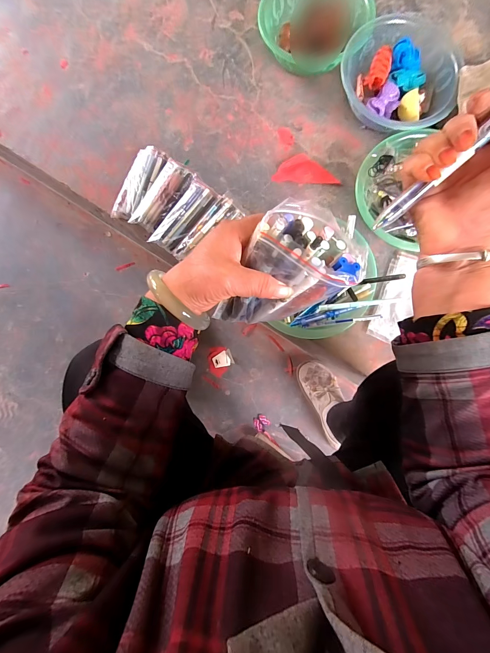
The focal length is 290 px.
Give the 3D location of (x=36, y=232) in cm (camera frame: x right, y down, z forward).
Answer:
(-64.2, -28.7, 84.9)

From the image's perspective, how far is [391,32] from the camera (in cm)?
60.8

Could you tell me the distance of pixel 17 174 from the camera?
2.757ft

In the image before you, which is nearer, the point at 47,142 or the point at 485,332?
the point at 485,332

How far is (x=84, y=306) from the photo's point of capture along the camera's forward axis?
0.82 meters

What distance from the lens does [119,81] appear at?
2.233 feet

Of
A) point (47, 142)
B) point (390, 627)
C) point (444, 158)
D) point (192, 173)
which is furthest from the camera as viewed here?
point (47, 142)

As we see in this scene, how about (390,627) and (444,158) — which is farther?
(444,158)

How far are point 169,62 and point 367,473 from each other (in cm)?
94.5

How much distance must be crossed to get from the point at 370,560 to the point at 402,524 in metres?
0.05

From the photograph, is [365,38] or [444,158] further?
[365,38]

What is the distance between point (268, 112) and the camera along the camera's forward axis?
2.168 feet

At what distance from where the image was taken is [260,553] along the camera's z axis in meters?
0.20

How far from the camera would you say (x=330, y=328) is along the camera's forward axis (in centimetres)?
54.7

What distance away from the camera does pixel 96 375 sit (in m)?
0.25

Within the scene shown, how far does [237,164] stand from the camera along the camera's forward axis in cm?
65.1

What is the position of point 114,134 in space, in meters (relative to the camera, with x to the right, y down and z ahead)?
(-0.317, -0.461, 0.676)

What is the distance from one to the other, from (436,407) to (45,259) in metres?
1.02

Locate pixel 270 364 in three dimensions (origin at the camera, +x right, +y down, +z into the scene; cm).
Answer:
(6.9, 10.5, 78.9)

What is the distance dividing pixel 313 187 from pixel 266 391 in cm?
51.3

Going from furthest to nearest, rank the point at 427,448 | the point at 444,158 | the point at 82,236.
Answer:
the point at 82,236 → the point at 427,448 → the point at 444,158

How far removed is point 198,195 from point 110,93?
0.39 meters

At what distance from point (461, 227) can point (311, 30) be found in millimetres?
717
